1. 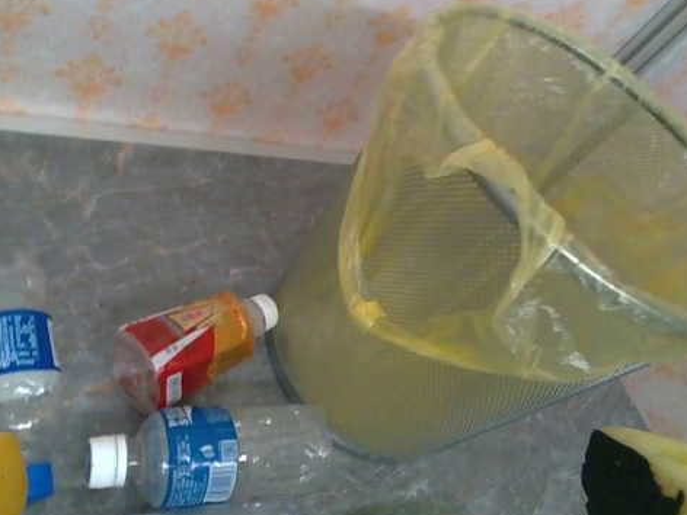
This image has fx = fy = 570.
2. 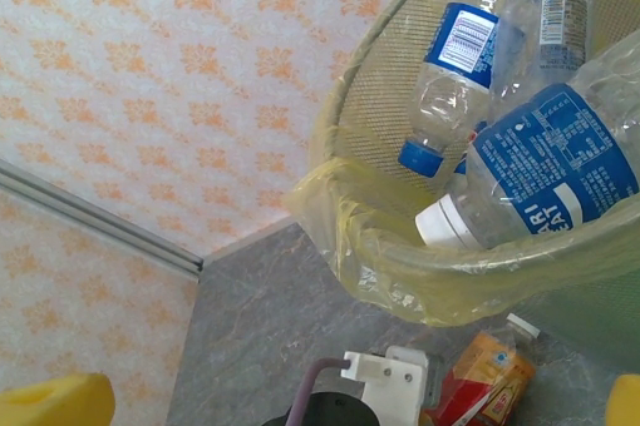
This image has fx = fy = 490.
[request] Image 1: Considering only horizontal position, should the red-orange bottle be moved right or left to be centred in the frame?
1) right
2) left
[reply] 1
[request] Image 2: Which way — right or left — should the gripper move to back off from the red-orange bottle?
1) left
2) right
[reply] 1
